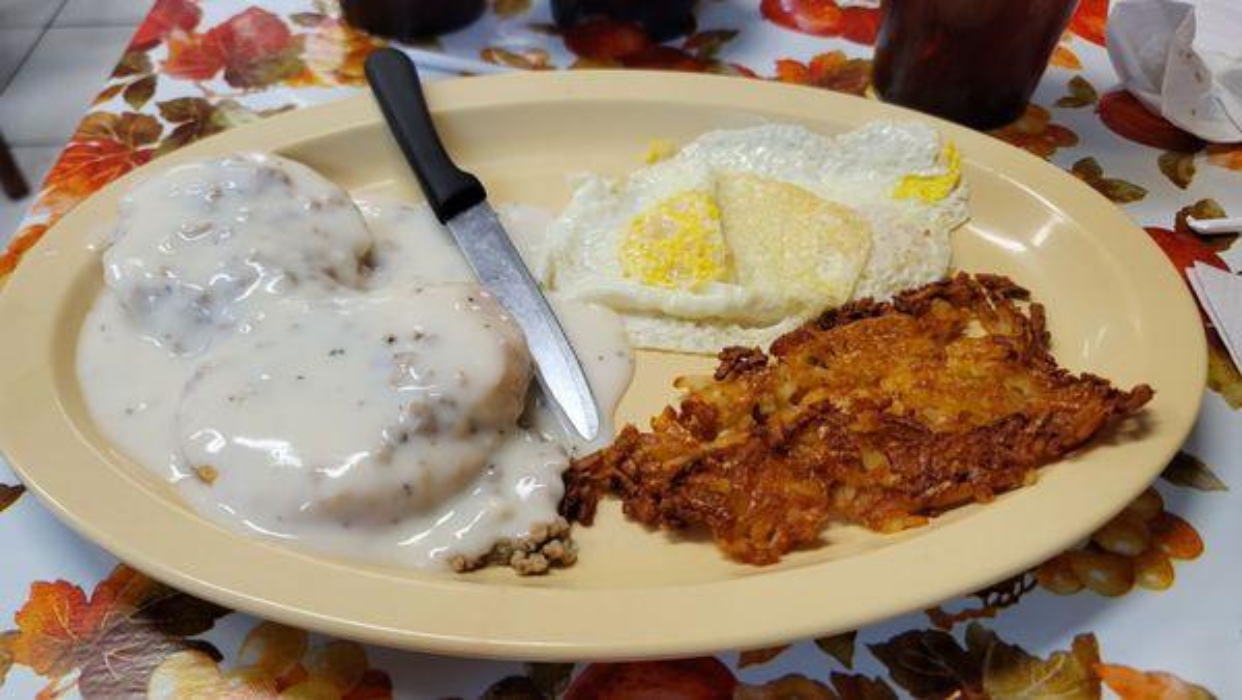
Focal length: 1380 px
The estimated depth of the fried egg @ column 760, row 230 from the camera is 0.452 m.
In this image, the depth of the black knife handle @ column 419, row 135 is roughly 0.464 m.
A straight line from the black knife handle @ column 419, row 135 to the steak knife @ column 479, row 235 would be 0.044 m long.
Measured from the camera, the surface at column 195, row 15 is 0.571 m away.
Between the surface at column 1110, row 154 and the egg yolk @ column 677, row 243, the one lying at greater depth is the surface at column 1110, row 154.
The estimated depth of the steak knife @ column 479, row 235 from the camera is 0.447 m.
